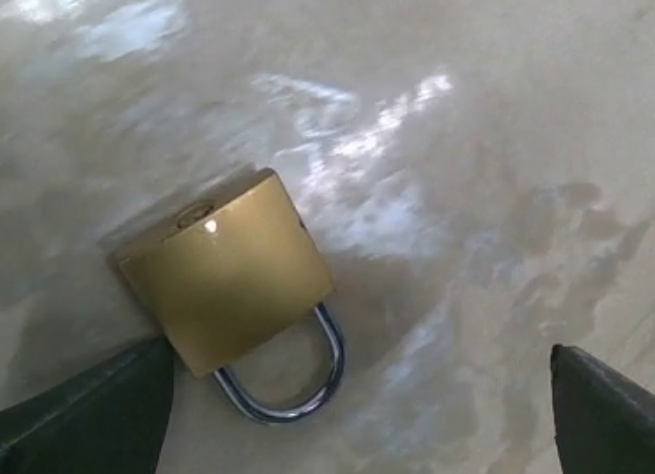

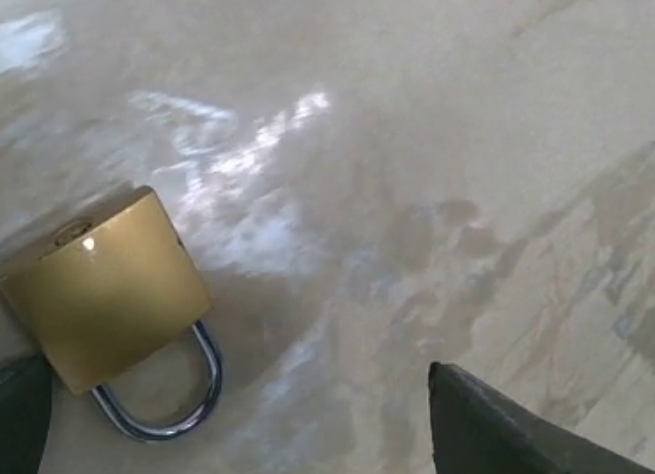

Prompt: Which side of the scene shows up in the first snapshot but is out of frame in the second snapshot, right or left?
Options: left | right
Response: left

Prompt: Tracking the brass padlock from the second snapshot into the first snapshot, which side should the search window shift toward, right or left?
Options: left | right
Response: right

